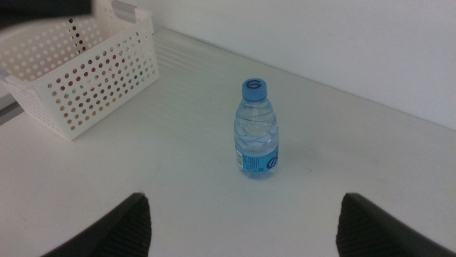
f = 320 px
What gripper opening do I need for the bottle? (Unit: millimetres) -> 62
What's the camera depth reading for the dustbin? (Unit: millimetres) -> 533
